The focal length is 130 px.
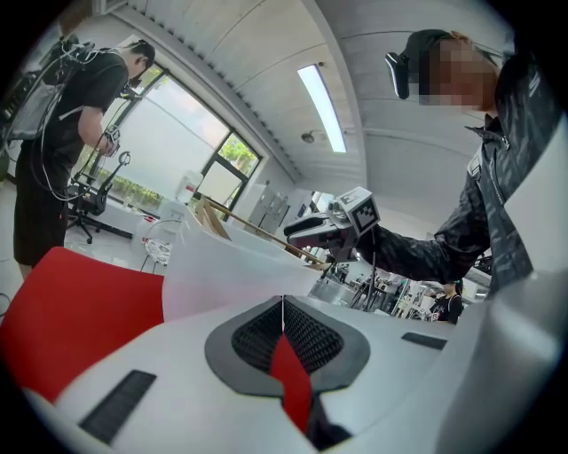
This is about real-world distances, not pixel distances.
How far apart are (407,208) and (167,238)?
4.167 meters

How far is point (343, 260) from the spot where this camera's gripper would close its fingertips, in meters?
0.248

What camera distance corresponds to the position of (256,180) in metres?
2.848

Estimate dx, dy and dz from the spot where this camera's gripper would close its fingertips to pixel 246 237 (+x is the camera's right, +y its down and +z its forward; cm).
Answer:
(-13.7, -2.0, 34.3)

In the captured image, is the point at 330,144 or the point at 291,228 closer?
the point at 291,228

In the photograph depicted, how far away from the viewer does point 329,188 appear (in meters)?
3.137

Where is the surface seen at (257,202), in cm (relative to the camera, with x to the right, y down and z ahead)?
(-50.2, -48.3, 253.9)

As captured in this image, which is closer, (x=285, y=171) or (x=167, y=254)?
(x=167, y=254)

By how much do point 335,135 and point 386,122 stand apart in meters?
0.709

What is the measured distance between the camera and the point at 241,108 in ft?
6.255

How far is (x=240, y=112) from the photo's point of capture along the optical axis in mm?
1927

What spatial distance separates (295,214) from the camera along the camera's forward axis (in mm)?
4207

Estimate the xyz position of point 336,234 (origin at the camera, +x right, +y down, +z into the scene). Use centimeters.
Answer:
(11.1, 1.5, 27.0)

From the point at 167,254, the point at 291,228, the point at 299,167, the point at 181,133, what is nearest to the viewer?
the point at 291,228

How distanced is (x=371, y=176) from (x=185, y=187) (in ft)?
10.620

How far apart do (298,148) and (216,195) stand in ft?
6.630

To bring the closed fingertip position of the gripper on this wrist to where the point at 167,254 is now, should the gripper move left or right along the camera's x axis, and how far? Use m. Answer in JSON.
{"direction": "left", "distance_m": 1.043}

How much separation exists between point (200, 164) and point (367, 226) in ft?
9.611

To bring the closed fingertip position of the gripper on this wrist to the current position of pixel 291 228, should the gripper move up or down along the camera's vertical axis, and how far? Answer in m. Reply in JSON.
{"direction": "up", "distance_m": 0.052}

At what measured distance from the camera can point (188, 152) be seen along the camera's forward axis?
1.988 meters

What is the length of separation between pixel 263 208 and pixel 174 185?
1774mm

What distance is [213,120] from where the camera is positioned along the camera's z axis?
6.645 feet

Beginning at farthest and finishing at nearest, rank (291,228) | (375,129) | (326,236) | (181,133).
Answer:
(181,133), (375,129), (291,228), (326,236)

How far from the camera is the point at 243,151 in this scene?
106.00 inches

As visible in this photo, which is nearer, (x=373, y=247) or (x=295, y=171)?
(x=373, y=247)

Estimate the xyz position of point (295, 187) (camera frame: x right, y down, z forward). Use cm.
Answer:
(35.0, -116.3, 378.8)

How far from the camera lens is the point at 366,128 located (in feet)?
4.188
